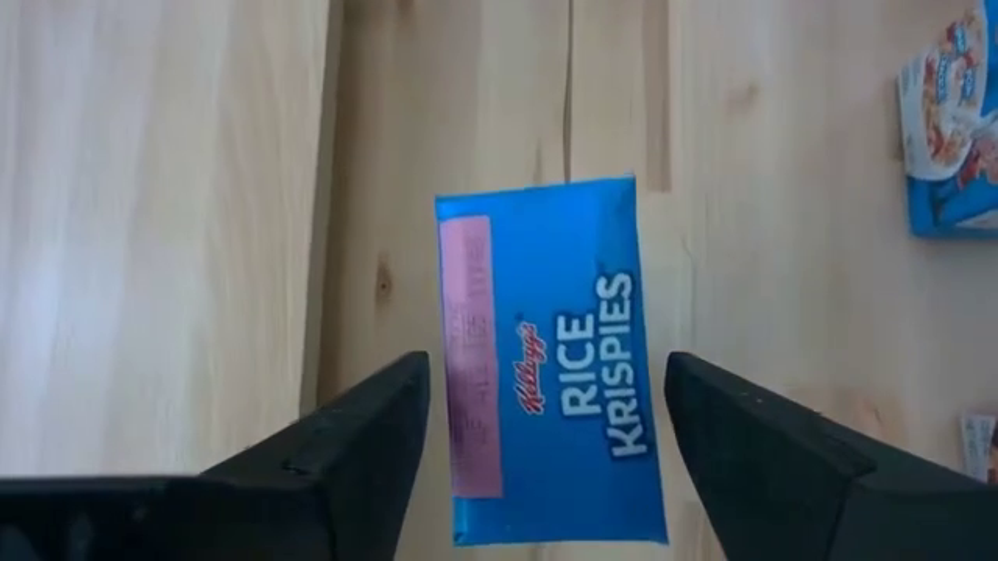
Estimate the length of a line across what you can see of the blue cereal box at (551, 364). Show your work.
Actual size ≈ 3.7 cm
Edge pixels: (446, 370), (646, 359)
Apparent size = √((646 - 446)² + (370 - 359)²) = 200 px
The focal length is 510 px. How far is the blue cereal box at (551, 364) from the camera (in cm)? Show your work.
Distance = focal length · actual size / apparent size = 510 · 3.7 / 200 = 9.4 cm
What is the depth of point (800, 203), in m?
0.212
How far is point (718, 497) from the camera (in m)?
0.085
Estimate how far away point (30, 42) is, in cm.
22.3
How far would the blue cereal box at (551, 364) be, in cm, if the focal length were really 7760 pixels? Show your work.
Distance = focal length · actual size / apparent size = 7760 · 3.7 / 200 = 143.6 cm
